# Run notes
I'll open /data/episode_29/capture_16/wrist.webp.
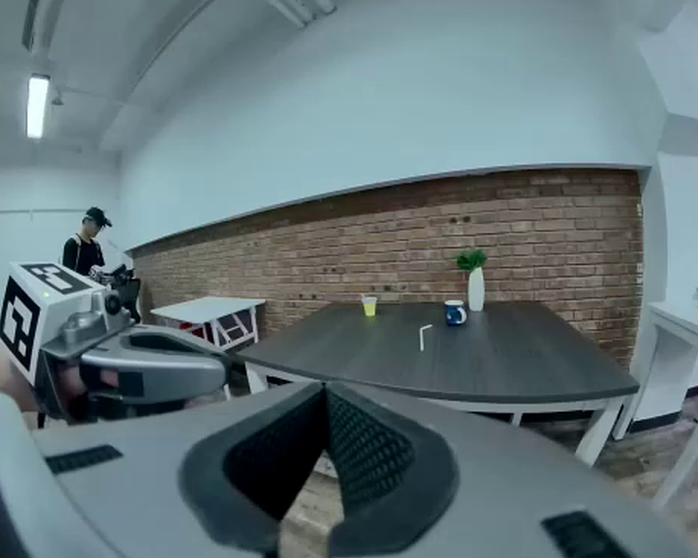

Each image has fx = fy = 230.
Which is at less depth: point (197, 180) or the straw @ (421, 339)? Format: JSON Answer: {"estimate": "straw @ (421, 339)"}
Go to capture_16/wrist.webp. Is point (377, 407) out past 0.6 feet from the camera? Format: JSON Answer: {"estimate": false}
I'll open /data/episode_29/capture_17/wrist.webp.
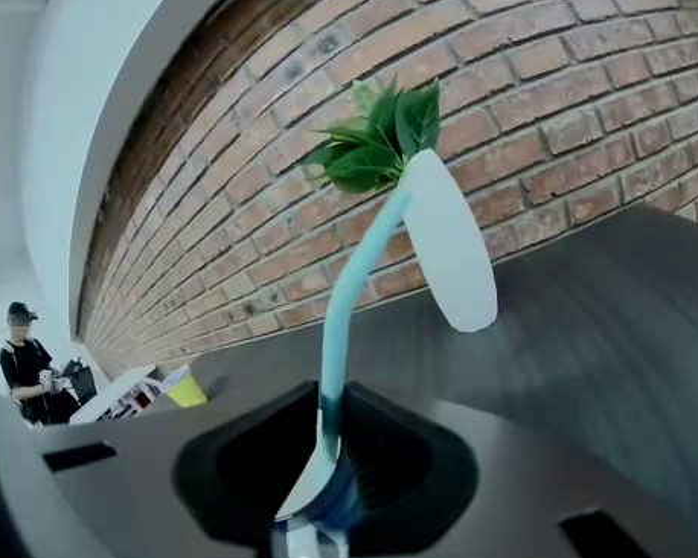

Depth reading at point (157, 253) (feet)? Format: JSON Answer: {"estimate_ft": 1.9}
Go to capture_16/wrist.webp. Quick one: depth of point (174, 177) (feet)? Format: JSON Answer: {"estimate_ft": 6.1}
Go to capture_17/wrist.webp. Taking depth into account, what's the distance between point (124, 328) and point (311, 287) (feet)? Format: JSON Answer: {"estimate_ft": 4.4}
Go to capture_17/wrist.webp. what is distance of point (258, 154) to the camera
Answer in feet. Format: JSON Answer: {"estimate_ft": 1.2}
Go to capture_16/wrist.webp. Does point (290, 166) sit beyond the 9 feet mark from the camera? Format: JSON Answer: {"estimate": false}
